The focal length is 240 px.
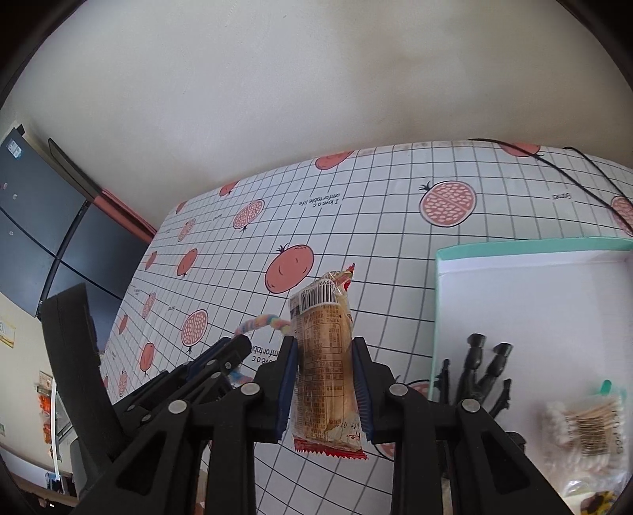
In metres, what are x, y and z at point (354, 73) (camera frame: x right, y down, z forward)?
(0.053, -0.326, 0.281)

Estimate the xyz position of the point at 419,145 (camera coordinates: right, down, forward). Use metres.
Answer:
(0.137, -0.188, 0.284)

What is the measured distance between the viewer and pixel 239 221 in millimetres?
414

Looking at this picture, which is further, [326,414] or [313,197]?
[313,197]

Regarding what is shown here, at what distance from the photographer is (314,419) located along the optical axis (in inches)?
3.81

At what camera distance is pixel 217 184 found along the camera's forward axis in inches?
27.19

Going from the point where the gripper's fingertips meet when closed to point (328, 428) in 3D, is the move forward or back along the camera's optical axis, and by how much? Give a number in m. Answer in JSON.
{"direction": "back", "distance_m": 0.036}

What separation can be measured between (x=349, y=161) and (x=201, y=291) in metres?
0.32

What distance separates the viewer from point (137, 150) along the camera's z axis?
620mm

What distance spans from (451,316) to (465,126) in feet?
1.07

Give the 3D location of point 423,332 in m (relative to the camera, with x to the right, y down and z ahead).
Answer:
(0.083, 0.043, 0.183)

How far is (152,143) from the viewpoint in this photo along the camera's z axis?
56.9cm

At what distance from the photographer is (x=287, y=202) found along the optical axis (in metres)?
0.37

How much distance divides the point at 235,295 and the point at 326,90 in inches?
14.50

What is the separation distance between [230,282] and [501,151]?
0.42m

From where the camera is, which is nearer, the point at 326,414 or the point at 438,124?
the point at 326,414

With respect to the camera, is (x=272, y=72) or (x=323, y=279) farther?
(x=272, y=72)

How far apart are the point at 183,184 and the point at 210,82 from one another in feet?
1.62

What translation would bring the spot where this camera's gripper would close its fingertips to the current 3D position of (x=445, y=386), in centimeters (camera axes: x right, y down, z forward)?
(7.9, 3.3, 0.3)

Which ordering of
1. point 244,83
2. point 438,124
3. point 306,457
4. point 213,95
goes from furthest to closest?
point 213,95 > point 244,83 > point 438,124 > point 306,457

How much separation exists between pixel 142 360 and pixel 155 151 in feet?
2.21

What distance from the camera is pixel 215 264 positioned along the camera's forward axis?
386 millimetres

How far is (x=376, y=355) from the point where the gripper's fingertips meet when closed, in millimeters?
83

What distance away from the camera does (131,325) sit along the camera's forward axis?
0.50 meters

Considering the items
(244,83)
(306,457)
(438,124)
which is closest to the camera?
(306,457)

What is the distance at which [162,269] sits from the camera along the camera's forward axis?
52.4cm

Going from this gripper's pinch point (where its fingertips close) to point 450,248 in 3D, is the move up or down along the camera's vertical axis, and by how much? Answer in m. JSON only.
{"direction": "up", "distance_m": 0.060}
